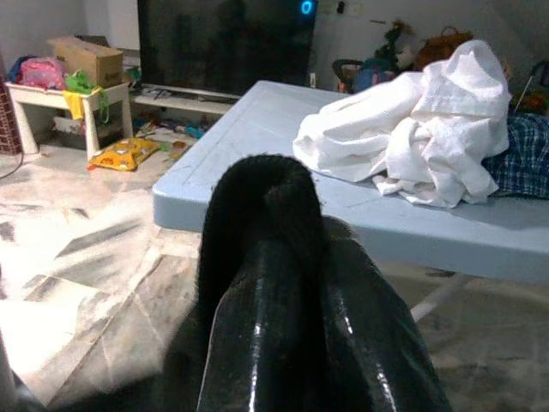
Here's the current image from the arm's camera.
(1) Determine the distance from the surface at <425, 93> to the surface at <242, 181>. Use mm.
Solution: 416 millimeters
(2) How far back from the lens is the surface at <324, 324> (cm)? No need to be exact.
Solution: Around 6 centimeters.
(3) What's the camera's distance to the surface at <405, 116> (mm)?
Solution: 429 millimeters, roughly.
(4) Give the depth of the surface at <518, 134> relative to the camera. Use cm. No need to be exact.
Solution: Its depth is about 45 centimeters.
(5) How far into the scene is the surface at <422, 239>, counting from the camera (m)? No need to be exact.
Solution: Its depth is about 0.36 meters.
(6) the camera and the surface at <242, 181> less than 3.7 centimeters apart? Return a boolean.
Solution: False
